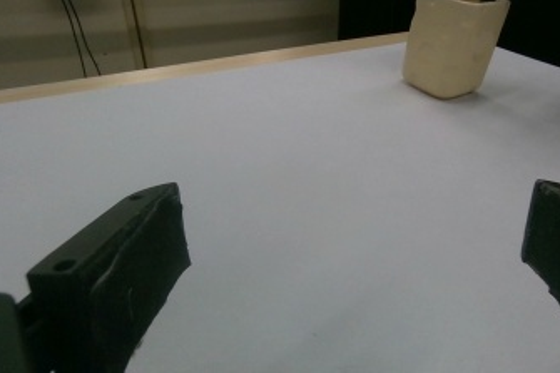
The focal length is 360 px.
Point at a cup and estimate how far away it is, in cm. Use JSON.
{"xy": [452, 42], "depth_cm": 39.1}
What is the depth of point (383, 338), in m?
0.183
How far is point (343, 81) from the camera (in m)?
0.456
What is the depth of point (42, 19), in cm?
113.8
